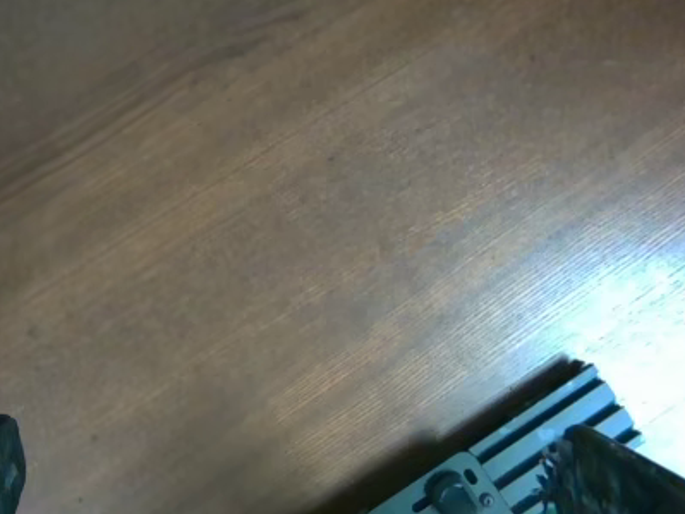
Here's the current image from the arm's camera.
Tell me the distance from the camera to point [86, 9]. Use centimetres. Return JSON. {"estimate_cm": 41.0}
What is the depth value of point [472, 253], in centimetres? Return JSON. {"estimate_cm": 40.8}
Need depth of point [141, 279] from the camera. Use centimetres. Return JSON. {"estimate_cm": 39.6}
